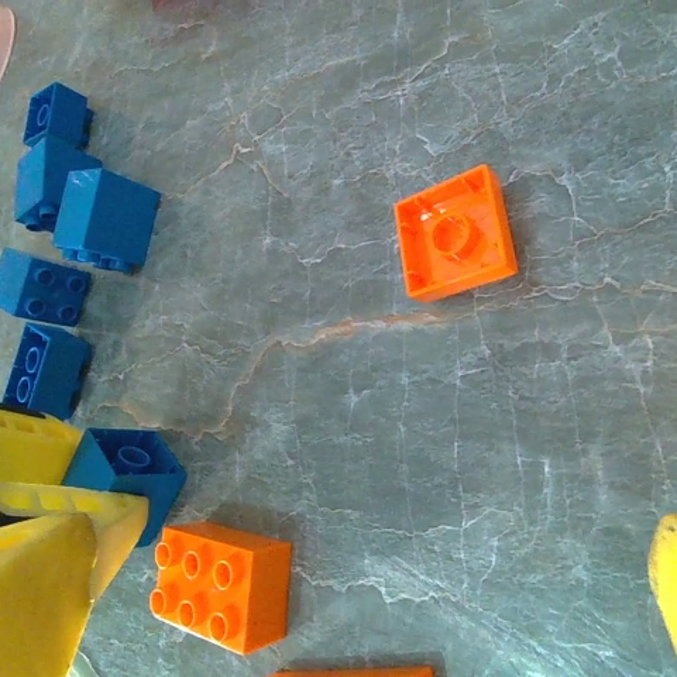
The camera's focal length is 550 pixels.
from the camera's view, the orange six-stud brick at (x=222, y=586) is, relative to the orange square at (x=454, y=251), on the left.
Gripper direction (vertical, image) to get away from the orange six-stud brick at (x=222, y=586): up.
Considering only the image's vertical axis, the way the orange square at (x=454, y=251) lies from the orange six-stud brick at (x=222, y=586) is up.
